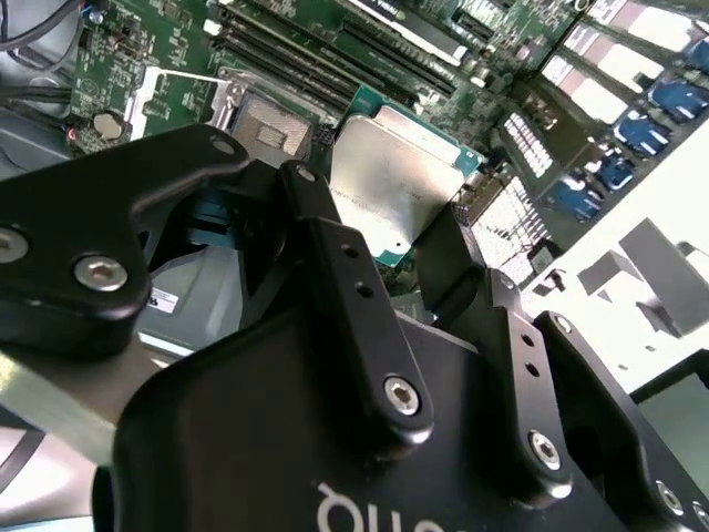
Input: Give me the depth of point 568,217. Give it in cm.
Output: 24.1cm
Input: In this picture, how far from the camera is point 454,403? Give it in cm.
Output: 8.2cm
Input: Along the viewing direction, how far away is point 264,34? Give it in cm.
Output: 29.1cm
